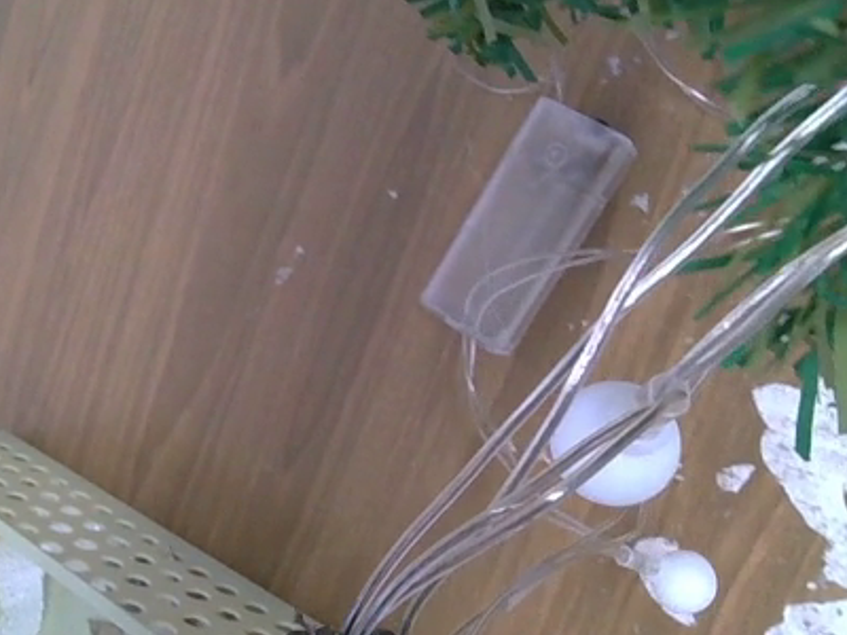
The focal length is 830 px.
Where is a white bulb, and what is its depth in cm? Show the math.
Location: (678, 578)
Endpoints: (661, 603), (706, 558)
Apparent span = √((706 - 661)² + (603 - 558)²) = 64 px
True span ≈ 1.9 cm
Depth = focal length · true span / apparent span = 830 · 1.9 / 64 = 24.6 cm
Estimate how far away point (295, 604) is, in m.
0.318
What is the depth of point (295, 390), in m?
0.324
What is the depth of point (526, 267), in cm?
27.1
